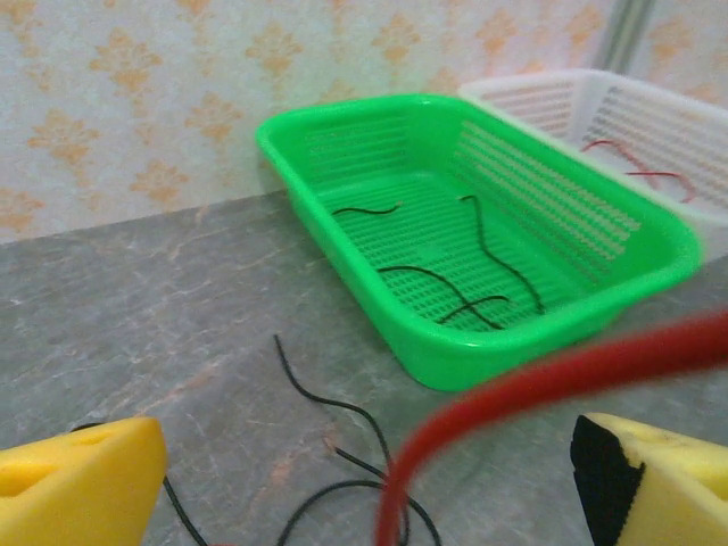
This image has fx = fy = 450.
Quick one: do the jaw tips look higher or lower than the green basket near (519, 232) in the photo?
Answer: lower
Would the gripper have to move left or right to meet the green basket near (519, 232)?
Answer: right
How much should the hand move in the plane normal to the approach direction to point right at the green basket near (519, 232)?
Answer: right: 0.164 m, down: 0.095 m
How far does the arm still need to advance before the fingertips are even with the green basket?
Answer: 0.380 m
